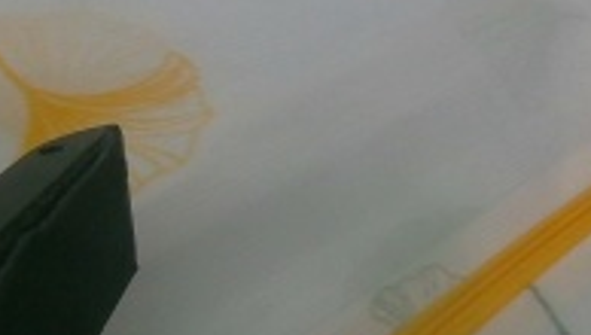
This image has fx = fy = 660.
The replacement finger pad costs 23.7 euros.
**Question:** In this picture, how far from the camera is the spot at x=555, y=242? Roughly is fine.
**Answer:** 16 cm

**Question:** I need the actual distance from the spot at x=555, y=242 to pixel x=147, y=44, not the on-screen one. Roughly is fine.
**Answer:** 11 cm

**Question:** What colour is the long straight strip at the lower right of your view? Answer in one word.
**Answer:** Yellow

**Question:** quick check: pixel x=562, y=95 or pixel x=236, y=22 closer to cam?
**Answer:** Pixel x=236, y=22

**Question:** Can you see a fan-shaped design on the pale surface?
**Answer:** Yes, there is a fan-shaped design at the upper left.

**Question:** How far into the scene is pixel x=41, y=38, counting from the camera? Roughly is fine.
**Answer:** 14 cm

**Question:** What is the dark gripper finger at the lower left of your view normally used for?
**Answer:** Gripping and holding objects

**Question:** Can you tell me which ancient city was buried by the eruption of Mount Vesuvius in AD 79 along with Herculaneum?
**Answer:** Pompeii

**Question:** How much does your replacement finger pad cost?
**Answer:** 23.7 euros

